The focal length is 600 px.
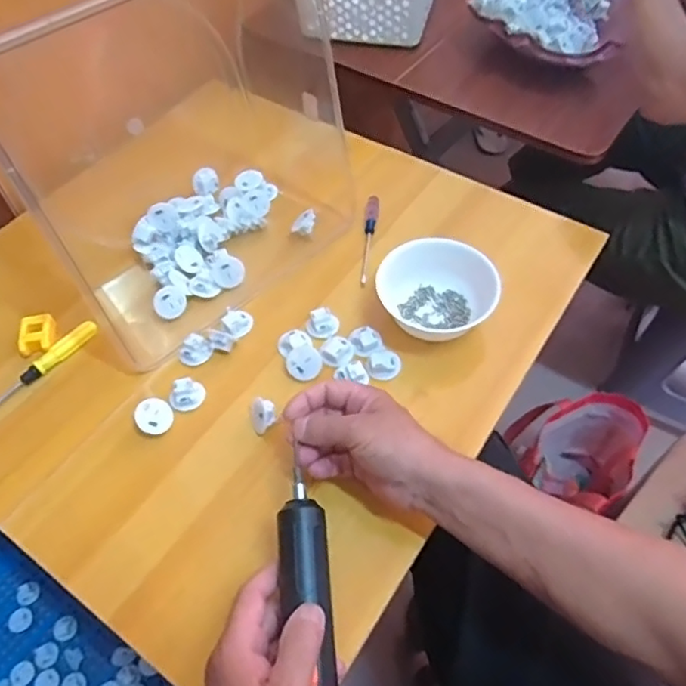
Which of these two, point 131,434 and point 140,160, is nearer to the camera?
point 131,434

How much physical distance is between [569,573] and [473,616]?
16.6 cm

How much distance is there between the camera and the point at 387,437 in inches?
17.60

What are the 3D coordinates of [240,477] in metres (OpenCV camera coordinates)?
(-0.088, 0.116, 0.518)

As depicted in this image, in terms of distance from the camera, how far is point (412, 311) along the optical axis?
1.995 feet

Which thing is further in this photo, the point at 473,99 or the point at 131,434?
the point at 473,99

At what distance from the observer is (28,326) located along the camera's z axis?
59.2cm

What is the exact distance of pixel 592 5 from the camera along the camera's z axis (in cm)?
82.1

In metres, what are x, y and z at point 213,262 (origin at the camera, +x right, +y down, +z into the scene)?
(-0.137, -0.085, 0.633)

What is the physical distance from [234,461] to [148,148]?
1.309 feet

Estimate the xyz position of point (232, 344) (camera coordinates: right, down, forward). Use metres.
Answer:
(-0.108, 0.001, 0.586)

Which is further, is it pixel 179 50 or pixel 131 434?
pixel 179 50

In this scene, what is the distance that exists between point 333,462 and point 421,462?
85 mm

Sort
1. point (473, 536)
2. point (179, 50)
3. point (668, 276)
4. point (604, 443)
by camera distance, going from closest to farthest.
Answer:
point (473, 536) < point (179, 50) < point (668, 276) < point (604, 443)

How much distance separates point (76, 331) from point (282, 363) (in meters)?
0.211

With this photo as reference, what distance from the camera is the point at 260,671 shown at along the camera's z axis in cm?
36.8

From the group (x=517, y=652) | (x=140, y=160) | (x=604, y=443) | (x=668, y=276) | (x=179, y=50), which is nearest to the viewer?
(x=517, y=652)

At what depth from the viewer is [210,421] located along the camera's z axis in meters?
0.548

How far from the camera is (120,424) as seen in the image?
534 mm

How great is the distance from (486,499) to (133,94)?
49.4 centimetres

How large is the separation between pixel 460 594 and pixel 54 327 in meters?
0.470

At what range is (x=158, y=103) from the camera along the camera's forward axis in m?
0.610

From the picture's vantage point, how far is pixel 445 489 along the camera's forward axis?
43.3 cm
